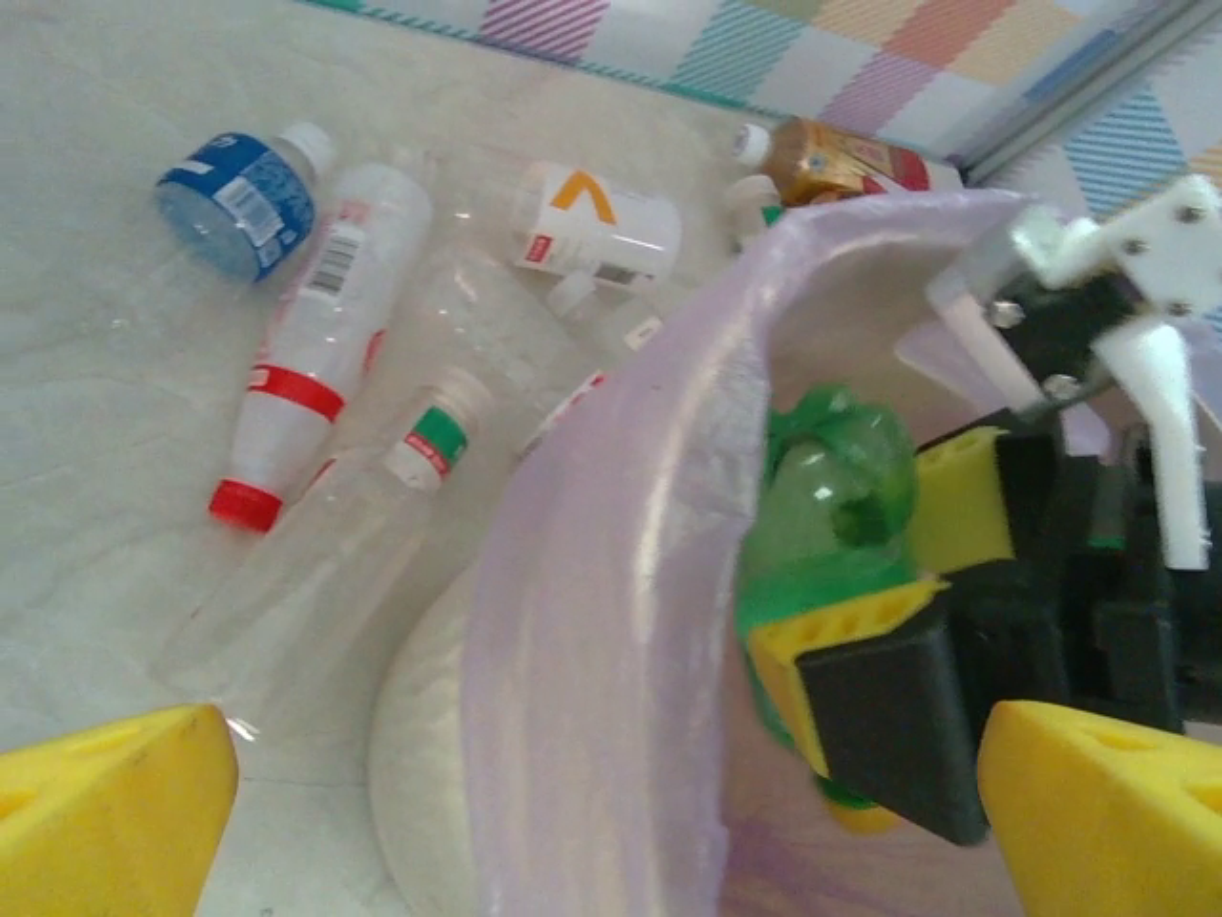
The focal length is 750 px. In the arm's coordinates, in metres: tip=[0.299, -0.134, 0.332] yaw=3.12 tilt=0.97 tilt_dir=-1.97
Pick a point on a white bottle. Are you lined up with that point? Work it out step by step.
White bottle: at (329, 325)
Where the gripper would land if lowered vertically: (287, 781)
Error right in the image ≈ -0.020 m, after correcting for the viewing angle (in raw pixels, the point is right of the landing spot)
Error up in the image ≈ 0.209 m
Image right, in the arm's axes = (cos(yaw), sin(yaw)) = (cos(3.12), sin(3.12)) = (-1.000, 0.022)
Image up, in the arm's axes = (-sin(yaw), cos(yaw)) = (-0.022, -1.000)
Move = error right * image right + error up * image up = -0.020 * (-1.000, 0.022) + 0.209 * (-0.022, -1.000) = (0.015, -0.209) m
Target = tip + move = (0.299, -0.134) + (0.015, -0.209) = (0.314, -0.343) m
Length of the move = sqrt(0.015^2 + (-0.209)^2) = 0.210 m
Lined up (within 0.02 m)? 0.210 >= 0.02, so no
